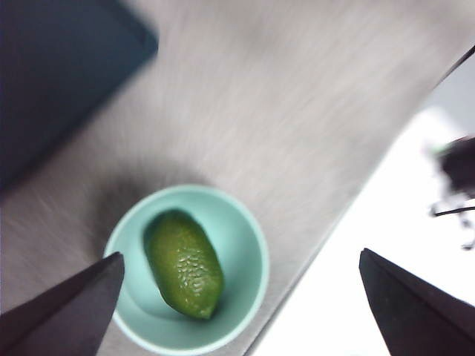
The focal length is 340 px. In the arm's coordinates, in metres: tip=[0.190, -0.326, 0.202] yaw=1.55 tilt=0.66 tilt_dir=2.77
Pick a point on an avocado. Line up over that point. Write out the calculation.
Avocado: at (184, 262)
Spot straight below the gripper: (196, 263)
Offset right in the picture ~ -0.009 m
Offset up in the picture ~ 0.000 m
Picture right, in the arm's axes = (cos(yaw), sin(yaw)) = (cos(1.55), sin(1.55)) = (0.021, 1.000)
Picture up, in the arm's axes = (-sin(yaw), cos(yaw)) = (-1.000, 0.021)
Move = offset right * picture right + offset up * picture up = -0.009 * (0.021, 1.000) + 0.000 * (-1.000, 0.021) = (0.000, -0.009) m
New position = tip + move = (0.190, -0.326) + (0.000, -0.009) = (0.190, -0.335) m
Distance to move = sqrt(0.000**2 + (-0.009)**2) = 0.009 m
Lined up already (within 0.02 m)? 0.009 < 0.02, so yes
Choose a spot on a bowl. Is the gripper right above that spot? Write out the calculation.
Bowl: at (245, 245)
Spot straight below the gripper: (196, 263)
Offset right in the picture ~ 0.041 m
Offset up in the picture ~ 0.014 m
Picture right, in the arm's axes = (cos(yaw), sin(yaw)) = (cos(1.55), sin(1.55)) = (0.021, 1.000)
Picture up, in the arm's axes = (-sin(yaw), cos(yaw)) = (-1.000, 0.021)
Move = offset right * picture right + offset up * picture up = 0.041 * (0.021, 1.000) + 0.014 * (-1.000, 0.021) = (-0.013, 0.041) m
New position = tip + move = (0.190, -0.326) + (-0.013, 0.041) = (0.177, -0.285) m
Distance to move = sqrt((-0.013)**2 + 0.041**2) = 0.043 m
Lined up (within 0.02 m)? 0.043 >= 0.02, so no
